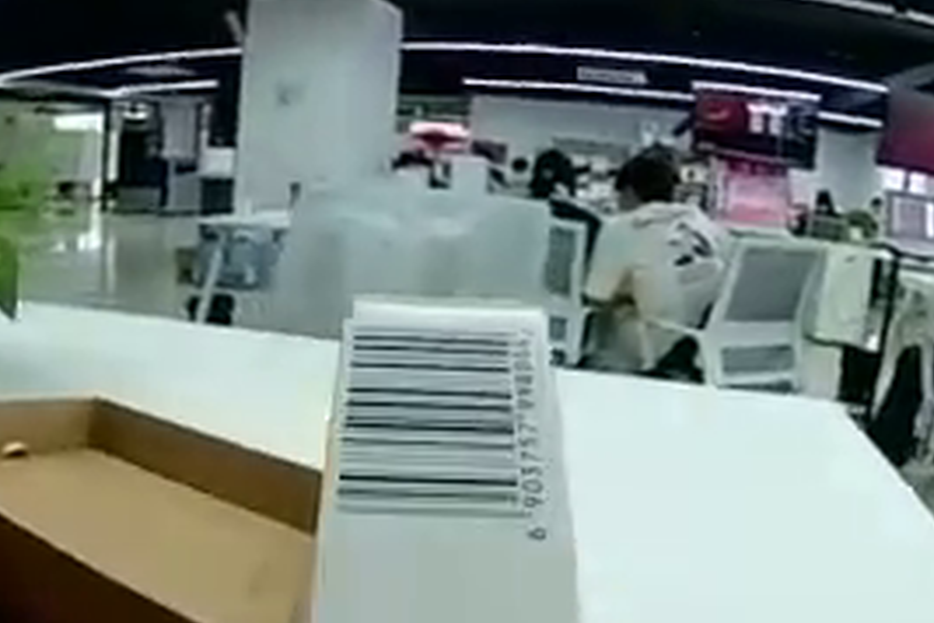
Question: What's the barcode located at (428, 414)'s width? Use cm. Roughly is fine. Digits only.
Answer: 2

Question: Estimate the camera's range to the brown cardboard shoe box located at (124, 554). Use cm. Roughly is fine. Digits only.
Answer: 34

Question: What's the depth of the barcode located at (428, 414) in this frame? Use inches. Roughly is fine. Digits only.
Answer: 4

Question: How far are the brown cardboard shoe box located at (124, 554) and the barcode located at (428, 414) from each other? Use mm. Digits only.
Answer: 310

